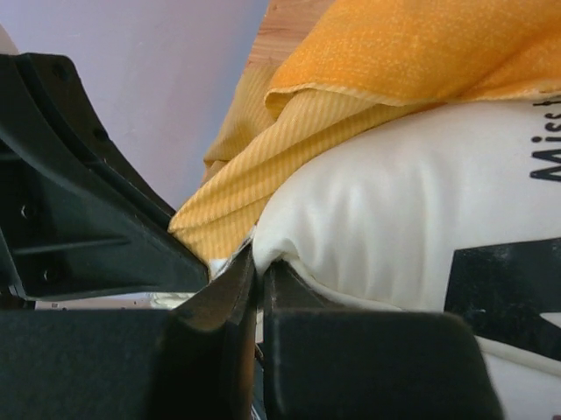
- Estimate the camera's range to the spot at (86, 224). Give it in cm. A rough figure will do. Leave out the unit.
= 14
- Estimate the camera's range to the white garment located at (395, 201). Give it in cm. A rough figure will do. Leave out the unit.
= 11
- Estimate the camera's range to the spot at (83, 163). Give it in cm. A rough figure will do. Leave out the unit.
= 15
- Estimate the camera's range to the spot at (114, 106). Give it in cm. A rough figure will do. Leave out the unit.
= 72
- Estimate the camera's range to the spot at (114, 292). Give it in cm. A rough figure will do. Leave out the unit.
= 15
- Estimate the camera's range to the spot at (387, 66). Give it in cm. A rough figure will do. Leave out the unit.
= 11
